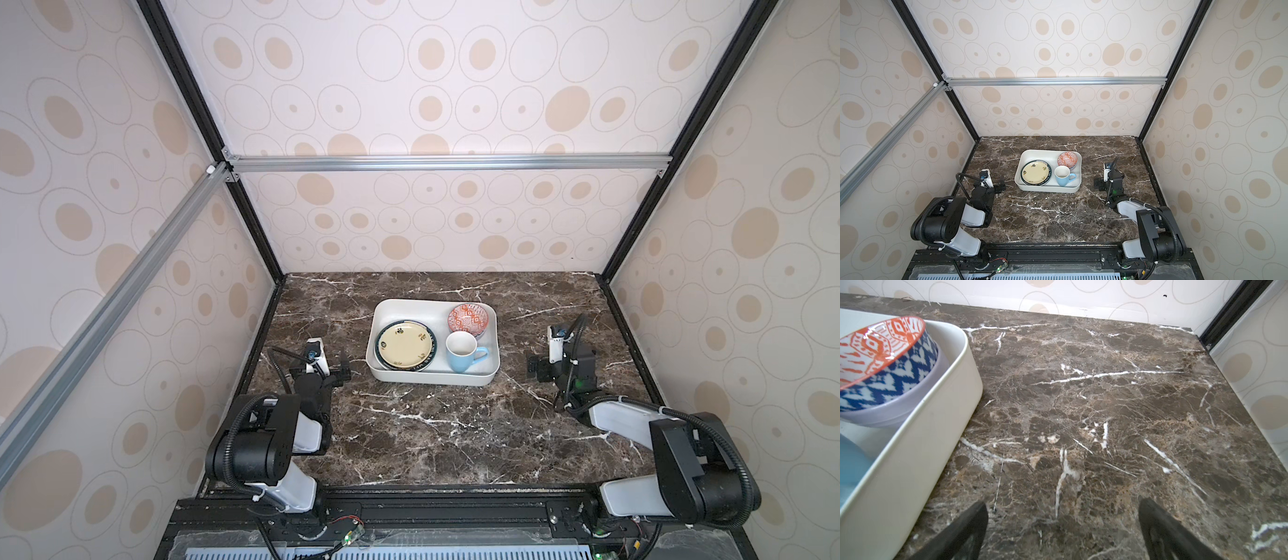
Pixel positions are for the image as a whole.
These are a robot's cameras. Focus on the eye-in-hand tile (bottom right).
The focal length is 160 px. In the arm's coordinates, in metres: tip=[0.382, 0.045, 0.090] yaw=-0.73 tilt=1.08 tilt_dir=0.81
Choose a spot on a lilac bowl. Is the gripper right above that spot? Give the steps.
Lilac bowl: at (900, 411)
Where the gripper would land: (1058, 519)
Error right in the picture ≈ -0.155 m
Error up in the picture ≈ 0.082 m
Picture right, in the arm's axes = (cos(yaw), sin(yaw)) = (cos(-0.73), sin(-0.73)) = (0.745, -0.667)
Picture up, in the arm's axes = (-sin(yaw), cos(yaw)) = (0.667, 0.745)
Move = error right · picture right + error up · picture up = -0.155 · (0.745, -0.667) + 0.082 · (0.667, 0.745) = (-0.061, 0.164) m
New position = tip + move = (0.382, 0.045) + (-0.061, 0.164) = (0.321, 0.209) m
Length of the move = √((-0.061)² + 0.164²) = 0.175 m
Lined up (within 0.02 m)? 0.175 ≥ 0.02, so no
